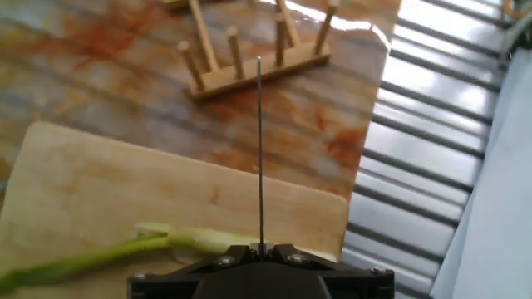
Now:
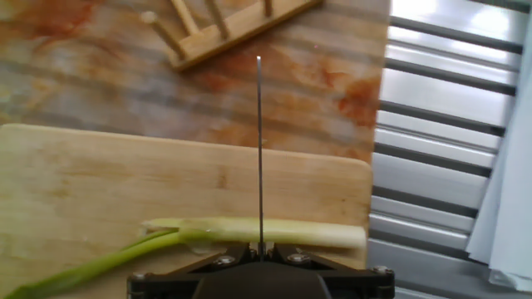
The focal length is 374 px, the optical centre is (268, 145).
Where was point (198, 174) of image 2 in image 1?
[191, 194]
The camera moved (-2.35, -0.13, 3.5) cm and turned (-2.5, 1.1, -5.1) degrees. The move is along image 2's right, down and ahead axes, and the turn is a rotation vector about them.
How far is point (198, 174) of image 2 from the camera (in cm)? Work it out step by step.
Match in image 1: (191, 194)
Lens distortion: small
With the camera's turn undone = (191, 194) rotated by (2.5, -1.1, 5.1) degrees = (181, 170)
Shift in x = 181 - 198 = -17 px
Pixels from centre = 181 - 268 = -87 px
Depth = (focal length · move right - pixels from centre · move ahead) / shift = (374 · (-2.35) - (-87) · 3.5) / (-17) = (-878.9 - (-304.5)) / (-17) = -574.4 / (-17) = 33.8 cm
